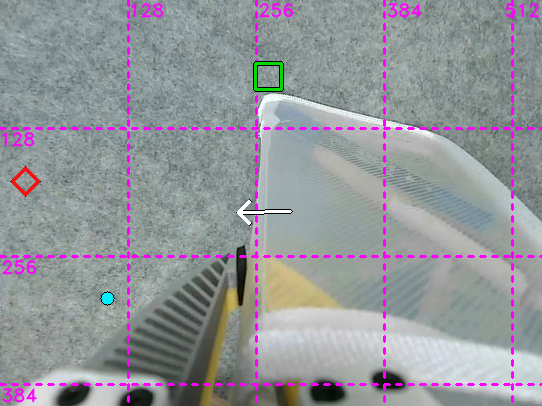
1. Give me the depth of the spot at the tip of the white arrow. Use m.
0.265
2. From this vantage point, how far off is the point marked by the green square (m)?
0.255
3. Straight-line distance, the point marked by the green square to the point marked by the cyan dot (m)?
0.184
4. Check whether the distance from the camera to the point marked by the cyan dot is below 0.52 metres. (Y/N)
Y
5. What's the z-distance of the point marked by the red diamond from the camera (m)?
0.247
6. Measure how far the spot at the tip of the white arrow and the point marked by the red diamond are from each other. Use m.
0.138
